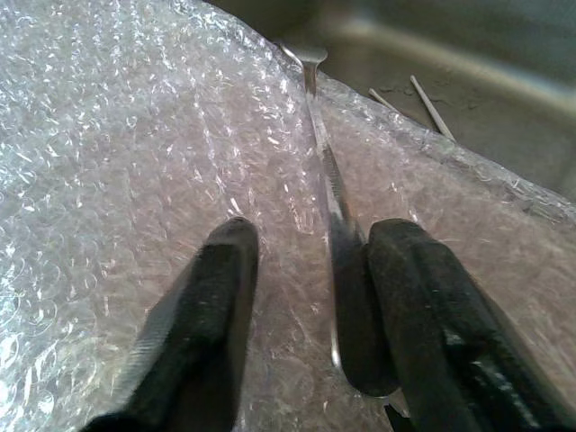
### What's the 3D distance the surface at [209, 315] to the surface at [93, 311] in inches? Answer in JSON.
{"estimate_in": 2.1}

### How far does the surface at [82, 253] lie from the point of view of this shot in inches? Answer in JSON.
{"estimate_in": 4.4}

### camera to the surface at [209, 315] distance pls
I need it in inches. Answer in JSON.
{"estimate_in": 2.5}

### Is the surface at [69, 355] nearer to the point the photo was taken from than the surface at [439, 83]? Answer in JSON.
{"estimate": true}

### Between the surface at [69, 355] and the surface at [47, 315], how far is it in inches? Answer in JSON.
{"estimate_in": 0.6}

